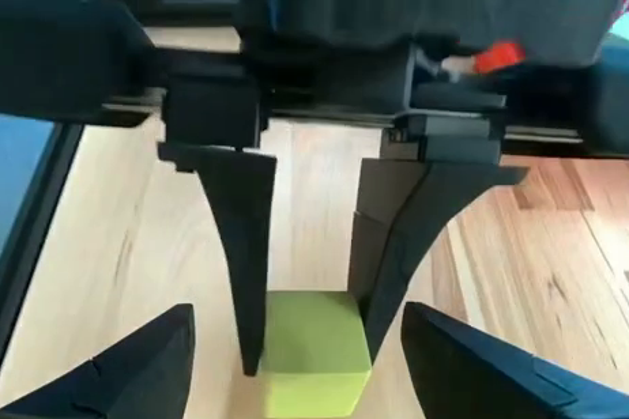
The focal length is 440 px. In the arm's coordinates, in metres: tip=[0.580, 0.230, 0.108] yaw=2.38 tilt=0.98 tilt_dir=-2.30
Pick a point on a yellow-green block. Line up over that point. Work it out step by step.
Yellow-green block: pixel (315, 366)
Where the gripper would land: (303, 356)
Offset right in the picture ≈ 0.003 m
Offset up in the picture ≈ -0.003 m
Picture right, in the arm's axes = (cos(yaw), sin(yaw)) = (cos(2.38), sin(2.38)) = (-0.724, 0.690)
Picture up, in the arm's axes = (-sin(yaw), cos(yaw)) = (-0.690, -0.724)
Move = offset right × picture right + offset up × picture up = 0.003 × (-0.724, 0.690) + (-0.003) × (-0.690, -0.724) = (0.000, 0.004) m
Goal = tip + move = (0.580, 0.230) + (0.000, 0.004) = (0.580, 0.234) m
Length of the move = √(0.000² + 0.004²) = 0.004 m
Lined up before moving (within 0.02 m)? 0.004 < 0.02, so yes
